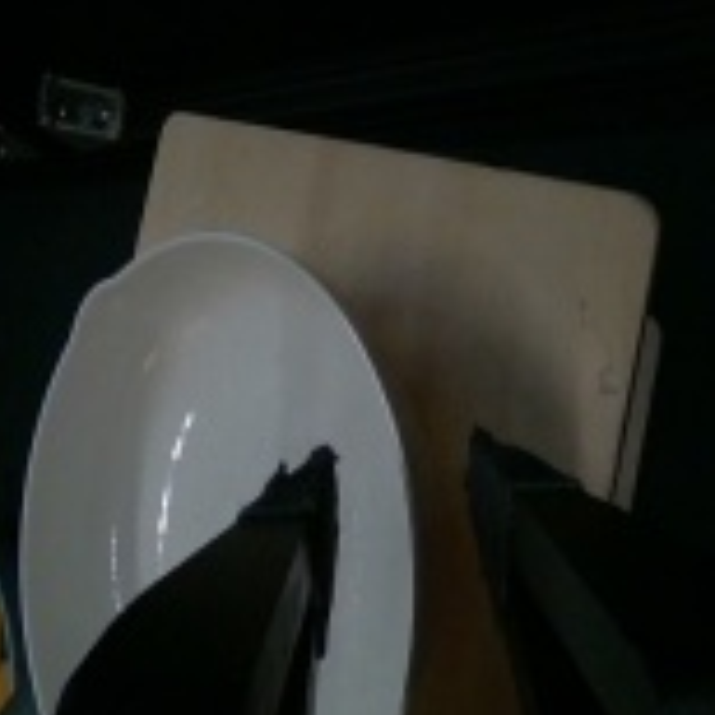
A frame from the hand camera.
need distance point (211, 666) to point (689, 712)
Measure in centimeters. 4.9 centimeters.
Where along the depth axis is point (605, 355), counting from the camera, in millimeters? 167 millimeters.
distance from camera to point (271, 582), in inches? 3.7 inches.
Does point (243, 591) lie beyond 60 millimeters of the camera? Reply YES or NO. YES.
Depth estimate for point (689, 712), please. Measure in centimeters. 7.1 centimeters.
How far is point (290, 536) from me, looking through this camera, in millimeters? 104 millimeters.
